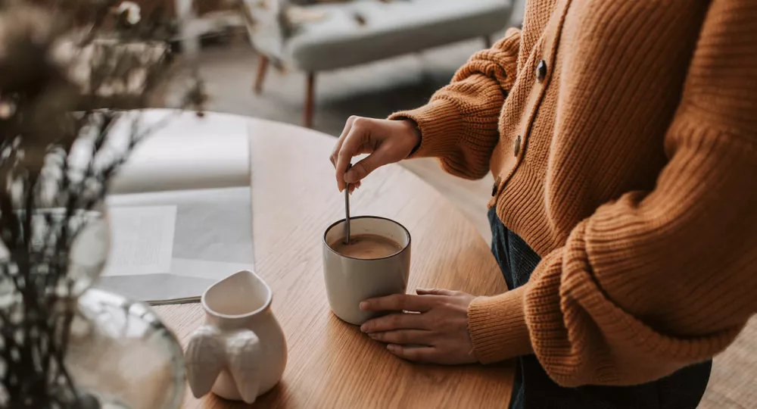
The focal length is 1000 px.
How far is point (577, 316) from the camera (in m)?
0.909
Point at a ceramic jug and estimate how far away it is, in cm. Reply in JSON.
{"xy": [236, 341], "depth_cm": 87.8}
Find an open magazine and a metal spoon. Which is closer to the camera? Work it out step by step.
Open magazine: at (177, 243), depth ≈ 114.0 cm
Metal spoon: at (347, 210), depth ≈ 101.5 cm
Compare the depths: 101.5 < 114.0
Closer to the camera: metal spoon
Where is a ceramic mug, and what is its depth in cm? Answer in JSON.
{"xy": [364, 271], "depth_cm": 97.8}
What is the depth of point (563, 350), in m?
0.940
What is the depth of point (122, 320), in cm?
86.2
